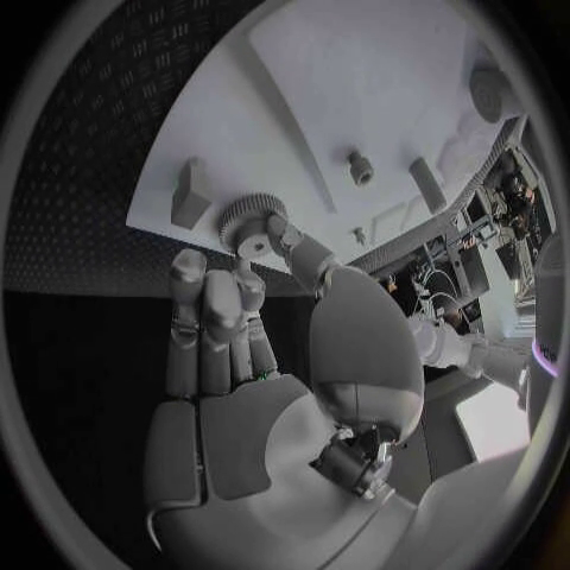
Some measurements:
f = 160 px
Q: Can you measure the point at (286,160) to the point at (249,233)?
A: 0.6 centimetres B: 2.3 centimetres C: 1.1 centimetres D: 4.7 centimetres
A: D
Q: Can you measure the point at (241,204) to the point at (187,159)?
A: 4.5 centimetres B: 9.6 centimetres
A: A
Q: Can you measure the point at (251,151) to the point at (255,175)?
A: 1.6 centimetres
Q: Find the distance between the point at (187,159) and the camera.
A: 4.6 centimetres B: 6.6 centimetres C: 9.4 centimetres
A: B
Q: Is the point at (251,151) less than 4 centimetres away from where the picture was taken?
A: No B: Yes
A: A
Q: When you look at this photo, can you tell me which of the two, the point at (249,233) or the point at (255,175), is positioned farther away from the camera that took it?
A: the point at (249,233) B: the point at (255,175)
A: A
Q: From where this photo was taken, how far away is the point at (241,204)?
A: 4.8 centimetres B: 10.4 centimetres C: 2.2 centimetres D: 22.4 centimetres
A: B
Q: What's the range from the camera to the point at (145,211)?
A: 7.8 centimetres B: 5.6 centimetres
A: A
